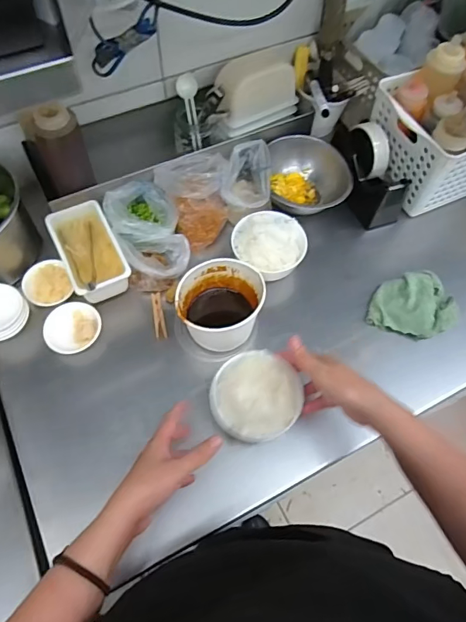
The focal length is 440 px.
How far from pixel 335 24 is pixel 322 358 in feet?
1.76

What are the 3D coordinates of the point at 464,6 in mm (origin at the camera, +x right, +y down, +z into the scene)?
(368, -484, 696)

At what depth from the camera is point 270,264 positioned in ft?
1.98

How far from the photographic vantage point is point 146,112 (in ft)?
2.52

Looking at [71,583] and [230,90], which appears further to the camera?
[230,90]

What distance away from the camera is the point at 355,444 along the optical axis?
0.58 meters

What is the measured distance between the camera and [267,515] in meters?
1.28

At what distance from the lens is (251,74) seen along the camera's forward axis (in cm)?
67.0

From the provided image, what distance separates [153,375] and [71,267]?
0.577 feet

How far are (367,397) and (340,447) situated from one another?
17.4 cm

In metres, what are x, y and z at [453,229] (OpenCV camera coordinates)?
(0.411, -0.152, 0.818)

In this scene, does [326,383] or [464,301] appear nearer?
[326,383]

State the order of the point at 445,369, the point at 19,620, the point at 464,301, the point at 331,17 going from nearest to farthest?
the point at 19,620 < the point at 331,17 < the point at 464,301 < the point at 445,369

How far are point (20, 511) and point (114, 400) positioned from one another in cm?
16.0

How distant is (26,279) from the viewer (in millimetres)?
610

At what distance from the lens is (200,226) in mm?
652

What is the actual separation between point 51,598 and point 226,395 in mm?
250

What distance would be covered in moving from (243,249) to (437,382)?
84.7 centimetres

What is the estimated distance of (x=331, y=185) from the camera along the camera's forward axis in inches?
28.09

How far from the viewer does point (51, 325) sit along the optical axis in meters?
0.59

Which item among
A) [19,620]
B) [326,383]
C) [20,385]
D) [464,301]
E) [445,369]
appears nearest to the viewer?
[19,620]

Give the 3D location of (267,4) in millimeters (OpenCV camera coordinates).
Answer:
(43, -378, 540)

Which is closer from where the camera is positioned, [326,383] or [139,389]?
[326,383]
